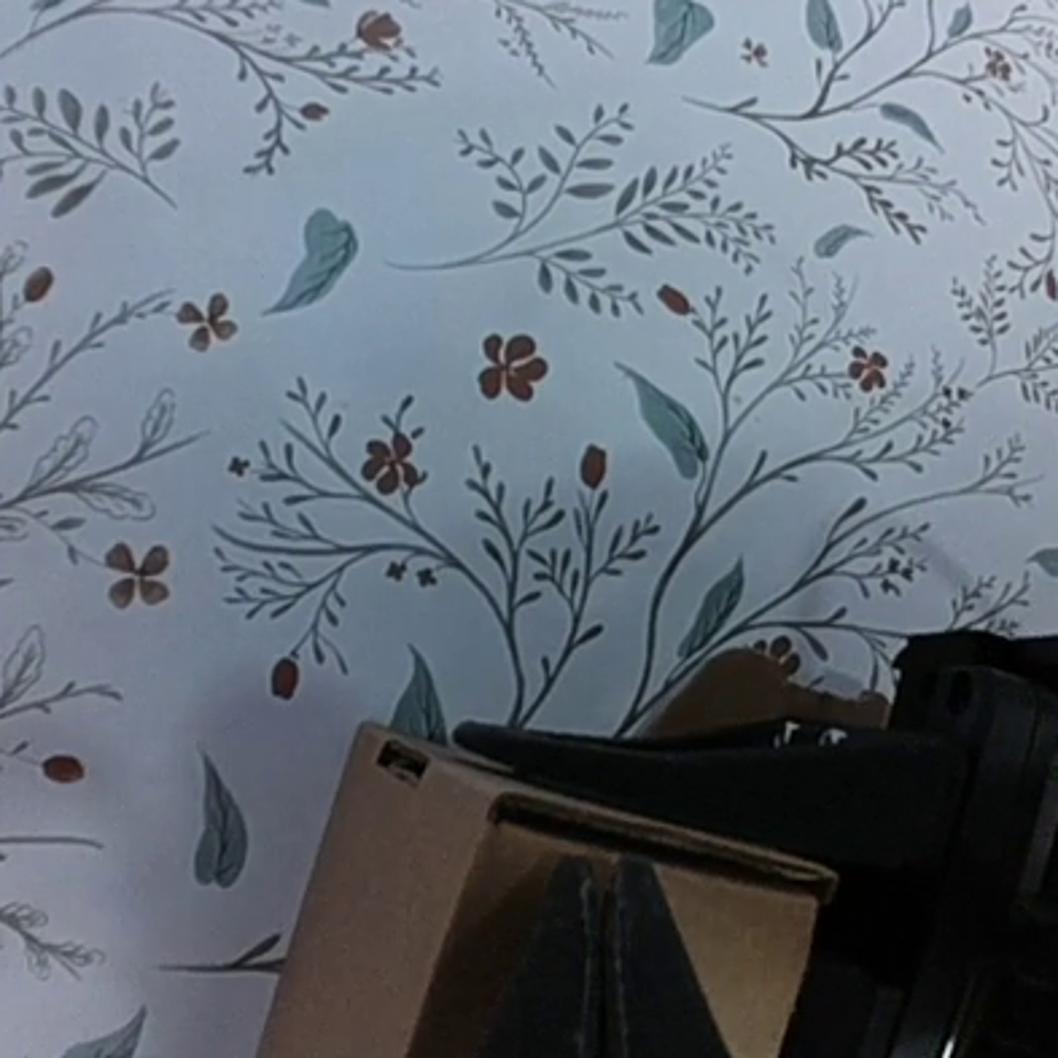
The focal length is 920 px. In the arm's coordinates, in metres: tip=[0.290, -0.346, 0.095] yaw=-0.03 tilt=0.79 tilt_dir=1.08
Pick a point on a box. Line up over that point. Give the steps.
Box: at (442, 849)
Where the gripper would land: (412, 786)
Offset right in the image ≈ -0.013 m (measured parallel to the ground, though from here the point appears right of the landing spot)
Offset up in the image ≈ 0.003 m
Image right, in the arm's axes = (cos(yaw), sin(yaw)) = (cos(-0.03), sin(-0.03)) = (1.000, -0.030)
Image up, in the arm's axes = (-sin(yaw), cos(yaw)) = (0.030, 1.000)
Move = offset right × image right + offset up × image up = -0.013 × (1.000, -0.030) + 0.003 × (0.030, 1.000) = (-0.013, 0.003) m
Goal = tip + move = (0.290, -0.346) + (-0.013, 0.003) = (0.277, -0.343) m
Distance to move = √((-0.013)² + 0.003²) = 0.013 m
Lined up before moving (within 0.02 m)? 0.013 < 0.02, so yes
